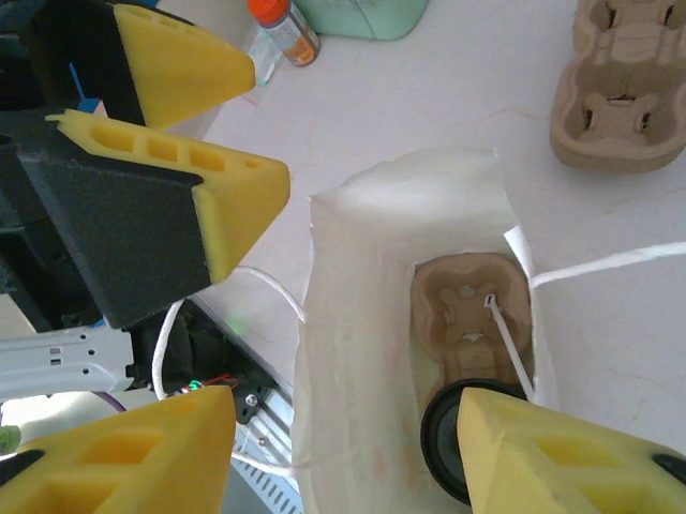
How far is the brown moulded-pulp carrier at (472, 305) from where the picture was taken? Roughly 43.7 centimetres.
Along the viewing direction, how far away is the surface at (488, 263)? Roughly 40.2 centimetres.
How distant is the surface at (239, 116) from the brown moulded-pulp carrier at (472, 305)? Roughly 45.2 centimetres.
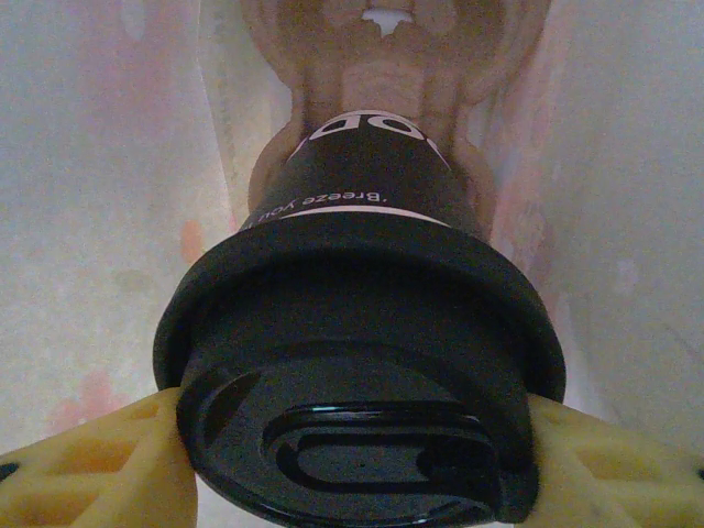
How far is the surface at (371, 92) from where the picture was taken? Roughly 17.6 centimetres.
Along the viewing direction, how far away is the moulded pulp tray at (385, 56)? Roughly 17.2 centimetres.
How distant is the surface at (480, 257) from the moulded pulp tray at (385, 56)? Roughly 12.3 centimetres.
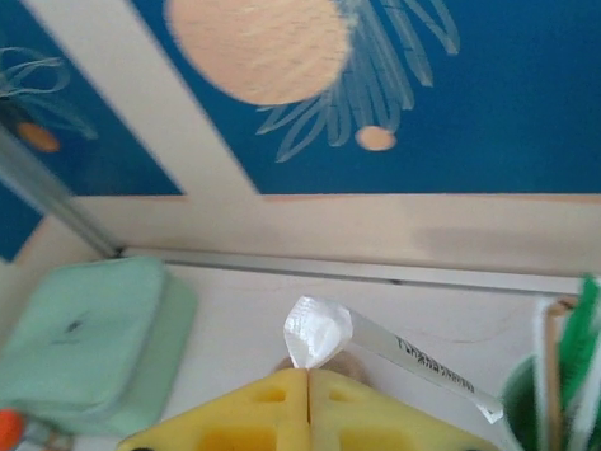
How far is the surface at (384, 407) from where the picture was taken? Roughly 7.6 centimetres.
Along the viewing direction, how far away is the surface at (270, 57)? Roughly 46.3 centimetres.
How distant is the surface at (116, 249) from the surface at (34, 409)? Roughly 35.6 centimetres.
